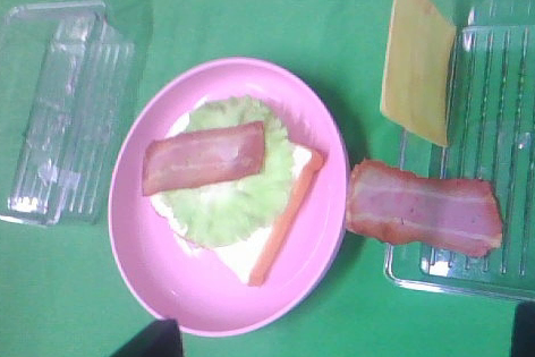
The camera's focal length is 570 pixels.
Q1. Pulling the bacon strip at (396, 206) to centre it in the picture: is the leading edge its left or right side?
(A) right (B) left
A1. (B)

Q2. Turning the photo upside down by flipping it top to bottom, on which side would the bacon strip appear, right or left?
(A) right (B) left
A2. (A)

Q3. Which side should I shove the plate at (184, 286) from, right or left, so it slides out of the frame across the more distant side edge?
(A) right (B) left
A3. (B)

